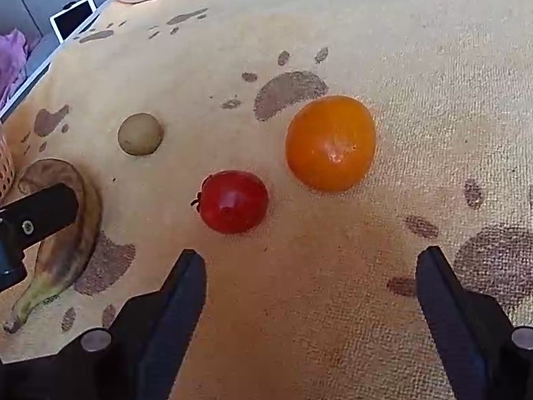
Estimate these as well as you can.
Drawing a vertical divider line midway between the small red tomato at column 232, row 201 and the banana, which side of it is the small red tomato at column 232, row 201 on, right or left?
right

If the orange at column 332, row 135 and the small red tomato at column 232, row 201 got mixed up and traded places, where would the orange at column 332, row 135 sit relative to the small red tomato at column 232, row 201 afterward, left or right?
left

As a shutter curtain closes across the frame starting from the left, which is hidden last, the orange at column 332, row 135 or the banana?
the orange

